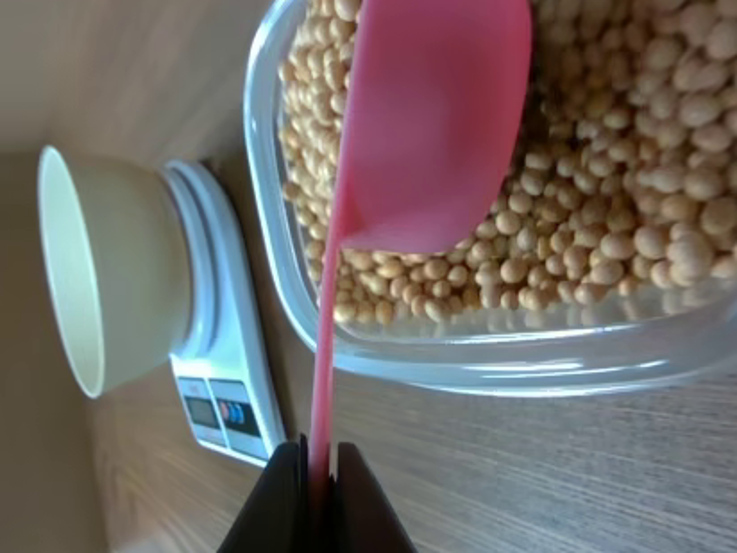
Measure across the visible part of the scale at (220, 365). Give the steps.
Physical span ≈ 21.4 cm
Edges: (176, 161), (240, 458)
Span in the image = √((240 − 176)² + (458 − 161)²) = 304 px
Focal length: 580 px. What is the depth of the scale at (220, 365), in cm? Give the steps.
Distance = focal length × physical span / span in the image = 580 × 21.4 / 304 = 40.8 cm
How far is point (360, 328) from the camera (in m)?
0.174
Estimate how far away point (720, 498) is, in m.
0.157
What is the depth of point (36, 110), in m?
0.931
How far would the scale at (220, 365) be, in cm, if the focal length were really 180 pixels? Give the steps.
Distance = focal length × physical span / span in the image = 180 × 21.4 / 304 = 12.7 cm
